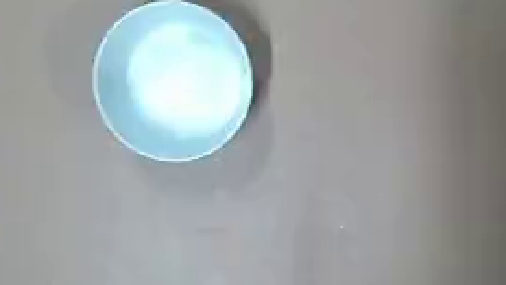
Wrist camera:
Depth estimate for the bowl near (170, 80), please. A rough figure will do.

57 centimeters or so.

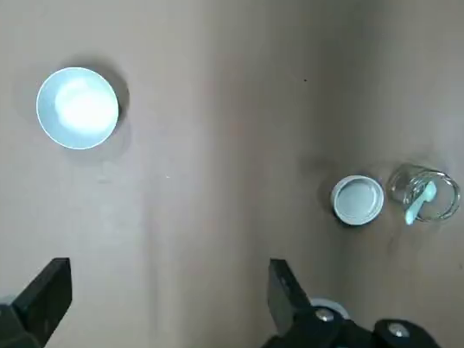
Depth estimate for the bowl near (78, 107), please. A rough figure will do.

52 centimeters or so.

